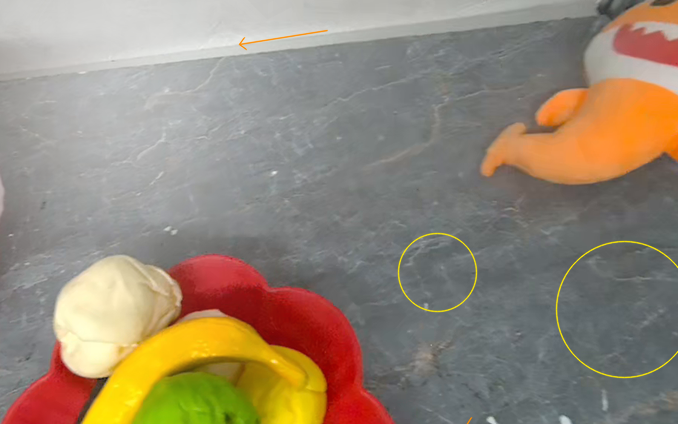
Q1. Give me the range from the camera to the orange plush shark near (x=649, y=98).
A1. 0.432 m

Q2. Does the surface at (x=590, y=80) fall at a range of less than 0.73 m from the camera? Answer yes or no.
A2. yes

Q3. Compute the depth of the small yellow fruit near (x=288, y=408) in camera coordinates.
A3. 0.298 m

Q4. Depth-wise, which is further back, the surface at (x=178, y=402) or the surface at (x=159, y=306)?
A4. the surface at (x=159, y=306)

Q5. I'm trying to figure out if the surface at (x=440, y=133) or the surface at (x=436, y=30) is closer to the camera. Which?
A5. the surface at (x=440, y=133)

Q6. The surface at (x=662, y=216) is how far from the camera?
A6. 0.462 m

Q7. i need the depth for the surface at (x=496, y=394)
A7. 0.379 m

